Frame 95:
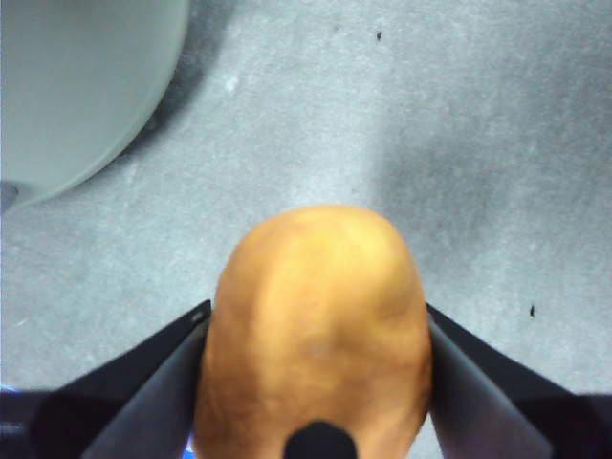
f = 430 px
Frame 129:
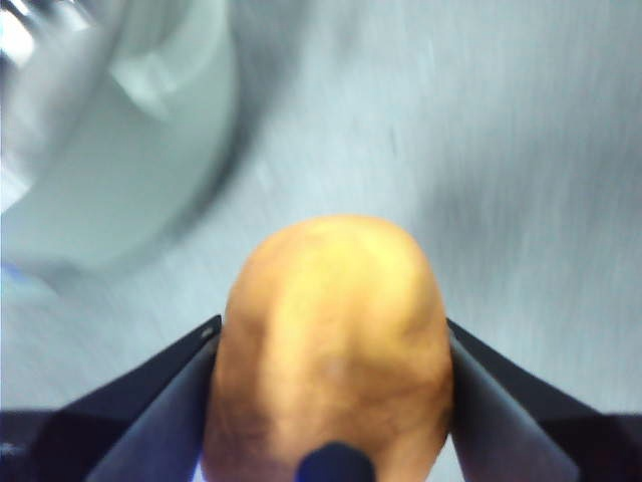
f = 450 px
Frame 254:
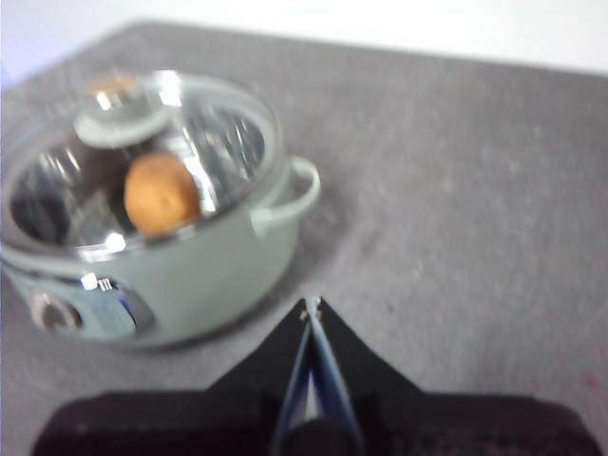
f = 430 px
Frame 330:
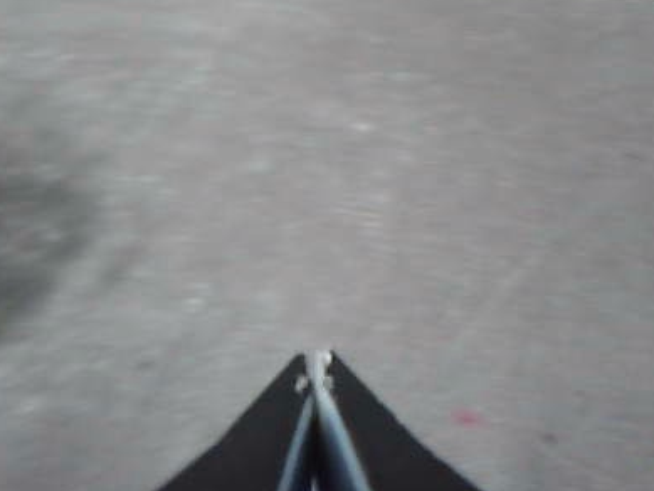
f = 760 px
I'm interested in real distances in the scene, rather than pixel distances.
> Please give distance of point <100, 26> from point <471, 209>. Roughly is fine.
My estimate is 42 centimetres.
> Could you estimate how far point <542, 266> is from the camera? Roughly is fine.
43 centimetres.
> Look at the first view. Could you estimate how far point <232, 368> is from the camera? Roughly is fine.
About 9 centimetres.
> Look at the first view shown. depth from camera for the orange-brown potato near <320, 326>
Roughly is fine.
Close to 9 centimetres.
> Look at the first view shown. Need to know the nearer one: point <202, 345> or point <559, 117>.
Point <202, 345> is nearer the lens.
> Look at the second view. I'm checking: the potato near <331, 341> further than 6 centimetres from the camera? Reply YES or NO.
YES
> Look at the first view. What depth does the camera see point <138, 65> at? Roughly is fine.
Roughly 20 centimetres.
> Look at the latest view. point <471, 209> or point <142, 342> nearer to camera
Point <142, 342> is in front.
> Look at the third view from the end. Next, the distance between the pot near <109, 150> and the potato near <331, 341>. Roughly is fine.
Roughly 16 centimetres in a straight line.
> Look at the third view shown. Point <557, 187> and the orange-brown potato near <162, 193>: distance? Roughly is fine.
Straight line: 41 centimetres.
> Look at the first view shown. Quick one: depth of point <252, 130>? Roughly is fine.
Its depth is about 25 centimetres.
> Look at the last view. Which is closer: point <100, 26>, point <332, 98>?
Looks like point <332, 98>.
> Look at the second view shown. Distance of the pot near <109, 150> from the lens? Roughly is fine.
I'd estimate 20 centimetres.
